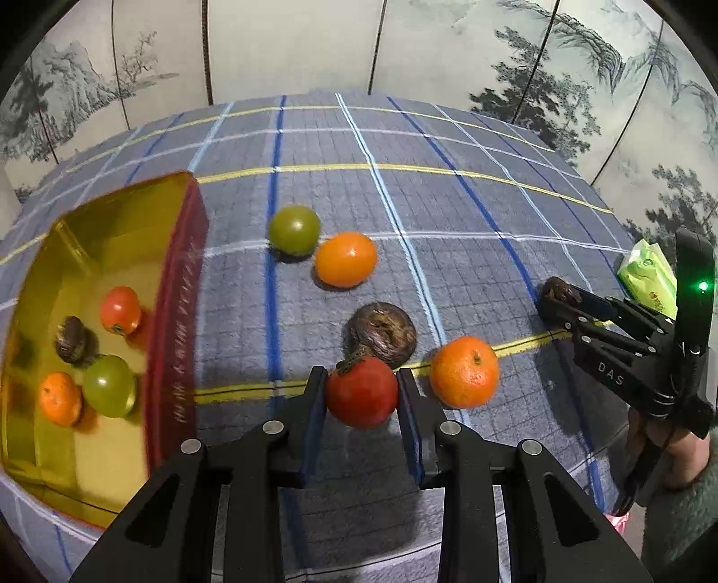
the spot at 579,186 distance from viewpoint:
15 inches.
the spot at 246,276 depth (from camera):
7 inches.
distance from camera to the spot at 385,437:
5 inches.
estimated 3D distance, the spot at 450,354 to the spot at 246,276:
6 inches.
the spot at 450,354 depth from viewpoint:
5 inches.
